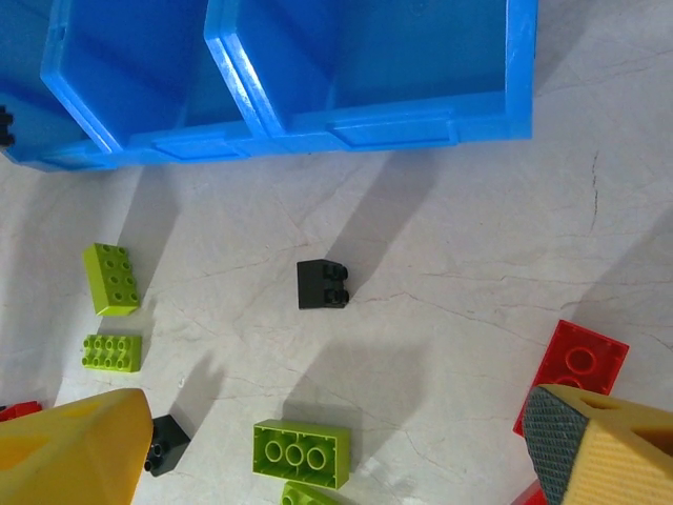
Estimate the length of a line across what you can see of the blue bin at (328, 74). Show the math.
Physical size ≈ 16.1 cm
Opposite edges: (223, 75), (532, 75)
Apparent size = 532 - 223 = 309 px
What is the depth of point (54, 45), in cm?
28.6
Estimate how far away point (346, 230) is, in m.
0.295
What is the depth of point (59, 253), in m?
0.440
